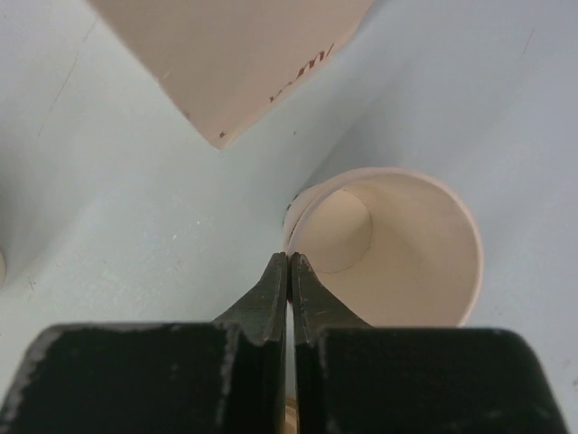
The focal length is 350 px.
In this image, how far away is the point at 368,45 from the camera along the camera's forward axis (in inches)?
10.15

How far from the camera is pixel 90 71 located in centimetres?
24.0

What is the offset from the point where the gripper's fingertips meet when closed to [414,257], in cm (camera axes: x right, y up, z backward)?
(6.9, -0.4, -4.7)

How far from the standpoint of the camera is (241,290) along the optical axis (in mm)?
271

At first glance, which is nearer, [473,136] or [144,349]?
[144,349]

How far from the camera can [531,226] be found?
29.1 cm

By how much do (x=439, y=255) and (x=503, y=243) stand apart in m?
0.151

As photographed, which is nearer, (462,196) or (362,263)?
(362,263)

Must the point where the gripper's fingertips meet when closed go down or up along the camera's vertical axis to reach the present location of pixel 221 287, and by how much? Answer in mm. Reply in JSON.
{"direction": "down", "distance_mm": 34}

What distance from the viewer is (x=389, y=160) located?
0.270 m

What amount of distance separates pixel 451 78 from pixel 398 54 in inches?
1.77

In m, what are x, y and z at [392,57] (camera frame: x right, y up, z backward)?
(0.074, 0.120, -0.261)

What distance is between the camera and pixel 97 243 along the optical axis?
0.836 ft

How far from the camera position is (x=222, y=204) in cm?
26.1

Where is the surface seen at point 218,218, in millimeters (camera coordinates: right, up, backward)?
(-56, 1, -262)

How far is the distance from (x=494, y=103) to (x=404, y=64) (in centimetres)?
8.0

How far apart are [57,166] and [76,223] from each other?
0.136 ft

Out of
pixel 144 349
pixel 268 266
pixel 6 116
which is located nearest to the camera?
pixel 144 349

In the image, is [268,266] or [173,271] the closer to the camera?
[268,266]

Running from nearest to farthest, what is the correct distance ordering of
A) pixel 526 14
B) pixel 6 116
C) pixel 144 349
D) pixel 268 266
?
1. pixel 144 349
2. pixel 268 266
3. pixel 6 116
4. pixel 526 14

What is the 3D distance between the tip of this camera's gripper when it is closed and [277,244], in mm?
120

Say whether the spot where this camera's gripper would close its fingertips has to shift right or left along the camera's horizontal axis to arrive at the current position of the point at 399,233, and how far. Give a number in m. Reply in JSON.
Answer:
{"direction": "right", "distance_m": 0.065}

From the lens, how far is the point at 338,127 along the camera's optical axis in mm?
263

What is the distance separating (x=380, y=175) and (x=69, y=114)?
219 millimetres

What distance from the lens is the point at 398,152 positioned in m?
0.270

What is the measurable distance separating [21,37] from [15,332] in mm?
206

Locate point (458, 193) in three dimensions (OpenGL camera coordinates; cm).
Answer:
(13.1, 2.0, -28.0)
